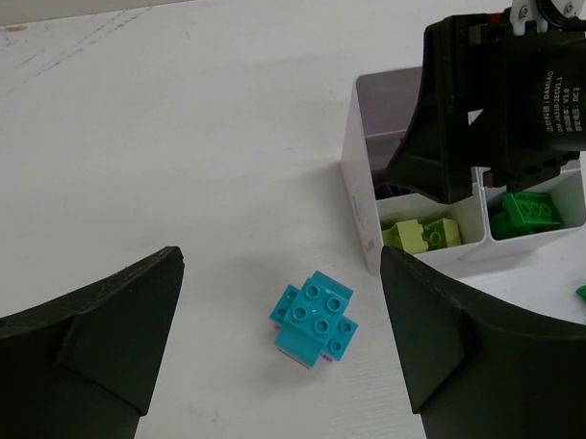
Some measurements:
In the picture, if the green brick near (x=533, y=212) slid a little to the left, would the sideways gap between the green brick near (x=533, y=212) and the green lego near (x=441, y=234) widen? no
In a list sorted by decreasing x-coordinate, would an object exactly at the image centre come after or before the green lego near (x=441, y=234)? after
